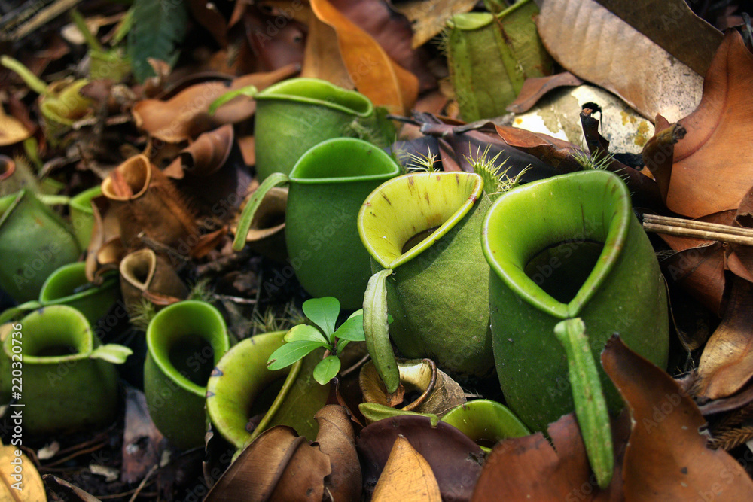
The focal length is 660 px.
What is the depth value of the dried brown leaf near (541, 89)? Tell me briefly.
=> Measured from the camera, the dried brown leaf near (541, 89) is 233 millimeters away.
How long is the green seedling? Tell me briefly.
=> In real life, the green seedling is about 31 millimeters long.
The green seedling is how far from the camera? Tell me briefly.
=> The green seedling lies at roughly 187 millimeters from the camera.
